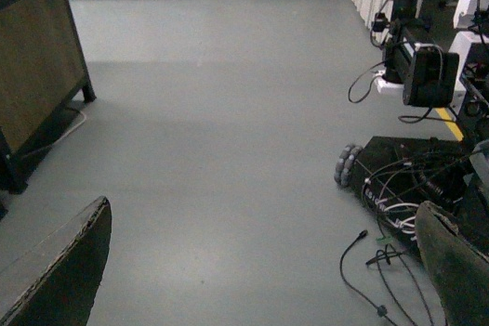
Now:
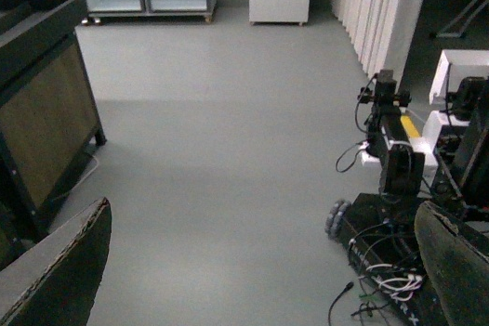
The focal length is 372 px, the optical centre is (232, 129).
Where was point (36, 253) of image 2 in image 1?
on the gripper
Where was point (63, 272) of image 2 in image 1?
on the gripper
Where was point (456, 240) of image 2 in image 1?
on the gripper
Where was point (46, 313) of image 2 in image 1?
on the gripper
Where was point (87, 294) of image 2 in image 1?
on the gripper
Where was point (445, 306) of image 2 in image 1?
on the gripper
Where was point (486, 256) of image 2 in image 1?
on the gripper
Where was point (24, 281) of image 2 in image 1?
on the gripper
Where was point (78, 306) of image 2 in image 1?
on the gripper
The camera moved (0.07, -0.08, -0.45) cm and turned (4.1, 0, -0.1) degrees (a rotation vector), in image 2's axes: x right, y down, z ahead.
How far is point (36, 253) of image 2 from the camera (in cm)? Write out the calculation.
Match in image 1: it moves with the camera, so can't triangulate
Estimated depth ≈ 7.5 cm
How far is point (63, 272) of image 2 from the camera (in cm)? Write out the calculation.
Match in image 1: it moves with the camera, so can't triangulate
Estimated depth ≈ 7.6 cm
